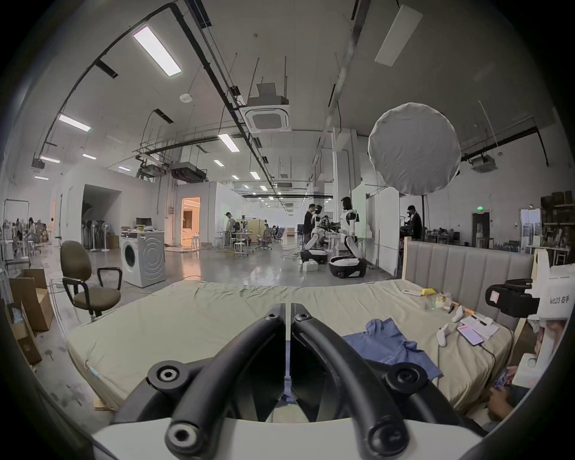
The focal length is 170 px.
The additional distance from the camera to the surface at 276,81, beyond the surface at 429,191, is 260 cm.
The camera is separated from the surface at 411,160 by 111 cm.
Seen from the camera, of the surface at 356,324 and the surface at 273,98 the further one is the surface at 273,98.
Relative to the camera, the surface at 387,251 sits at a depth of 308 cm.
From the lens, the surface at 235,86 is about 378 cm away.
